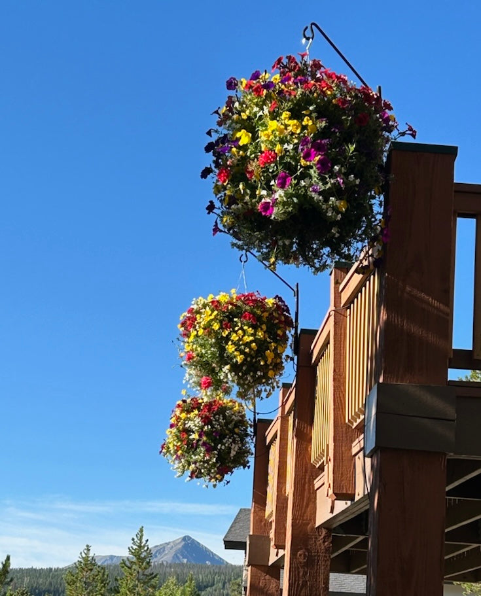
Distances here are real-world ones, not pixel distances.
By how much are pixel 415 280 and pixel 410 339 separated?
24cm

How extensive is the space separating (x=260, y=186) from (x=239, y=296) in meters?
3.23

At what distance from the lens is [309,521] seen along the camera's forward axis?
5.79 metres

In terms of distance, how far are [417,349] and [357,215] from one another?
1.92 feet

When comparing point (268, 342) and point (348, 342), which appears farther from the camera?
point (268, 342)

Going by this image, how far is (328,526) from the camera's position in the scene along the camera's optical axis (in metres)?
5.68

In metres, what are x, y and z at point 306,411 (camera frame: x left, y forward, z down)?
(-0.44, 6.18, 0.76)

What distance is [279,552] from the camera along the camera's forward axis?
7574 mm

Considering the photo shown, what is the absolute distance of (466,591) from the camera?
17.7m

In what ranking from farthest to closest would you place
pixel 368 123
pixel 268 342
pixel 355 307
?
pixel 268 342 > pixel 355 307 > pixel 368 123

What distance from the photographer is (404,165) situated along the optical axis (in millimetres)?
3834

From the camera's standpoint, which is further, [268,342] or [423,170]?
[268,342]

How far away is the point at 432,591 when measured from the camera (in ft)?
11.4

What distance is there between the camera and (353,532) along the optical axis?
6.48 m

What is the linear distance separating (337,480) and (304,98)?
1.93 m

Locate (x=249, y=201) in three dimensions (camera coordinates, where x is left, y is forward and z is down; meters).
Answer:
(-0.04, 3.74, -0.39)

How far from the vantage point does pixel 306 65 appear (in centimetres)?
386

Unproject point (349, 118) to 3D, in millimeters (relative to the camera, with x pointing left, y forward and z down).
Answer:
(-434, 3699, -712)

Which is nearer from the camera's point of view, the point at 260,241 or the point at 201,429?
the point at 260,241

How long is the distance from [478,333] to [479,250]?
1.15 ft

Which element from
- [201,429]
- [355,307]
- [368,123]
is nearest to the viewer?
[368,123]

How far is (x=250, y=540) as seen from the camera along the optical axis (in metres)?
8.62

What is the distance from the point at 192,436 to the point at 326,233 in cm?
468
